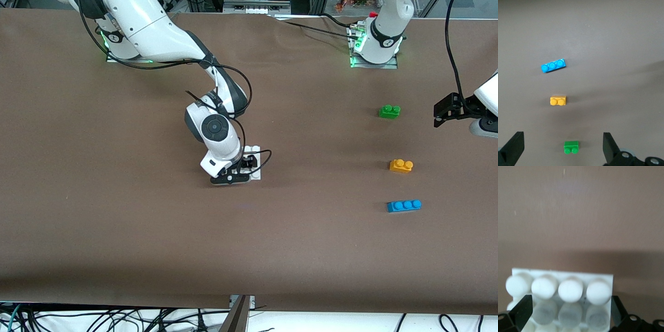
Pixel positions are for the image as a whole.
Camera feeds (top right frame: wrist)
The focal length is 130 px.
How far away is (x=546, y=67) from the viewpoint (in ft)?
1.702

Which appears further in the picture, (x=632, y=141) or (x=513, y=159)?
(x=632, y=141)

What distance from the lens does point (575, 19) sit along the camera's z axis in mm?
545

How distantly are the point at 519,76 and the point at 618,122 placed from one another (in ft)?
1.574

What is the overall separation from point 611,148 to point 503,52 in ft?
1.932

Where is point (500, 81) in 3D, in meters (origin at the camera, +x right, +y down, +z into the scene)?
(-0.355, -0.008, 0.563)

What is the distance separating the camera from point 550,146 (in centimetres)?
60.9

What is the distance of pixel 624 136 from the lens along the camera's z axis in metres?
0.615

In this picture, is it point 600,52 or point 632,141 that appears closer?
point 600,52

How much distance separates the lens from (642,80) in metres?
0.587

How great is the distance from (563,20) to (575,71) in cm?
21.5

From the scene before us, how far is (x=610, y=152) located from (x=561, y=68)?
0.471m

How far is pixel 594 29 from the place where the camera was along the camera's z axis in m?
0.553

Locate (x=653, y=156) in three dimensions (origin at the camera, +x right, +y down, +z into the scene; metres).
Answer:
(0.334, 0.340, 0.632)

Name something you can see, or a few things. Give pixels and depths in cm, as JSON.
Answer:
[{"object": "green brick", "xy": [571, 147], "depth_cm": 57.1}, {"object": "yellow block", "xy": [558, 101], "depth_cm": 54.0}]

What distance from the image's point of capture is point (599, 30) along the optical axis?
1.819 ft

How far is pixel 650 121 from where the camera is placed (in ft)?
2.005

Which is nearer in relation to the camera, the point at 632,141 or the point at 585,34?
the point at 585,34
